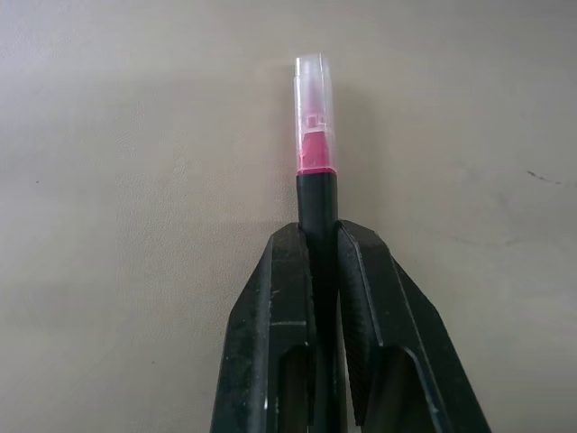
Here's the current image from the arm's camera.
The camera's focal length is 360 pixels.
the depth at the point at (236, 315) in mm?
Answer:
66 mm.
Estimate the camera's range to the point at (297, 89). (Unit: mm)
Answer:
103 mm.
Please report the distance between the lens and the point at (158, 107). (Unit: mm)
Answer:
107 mm.
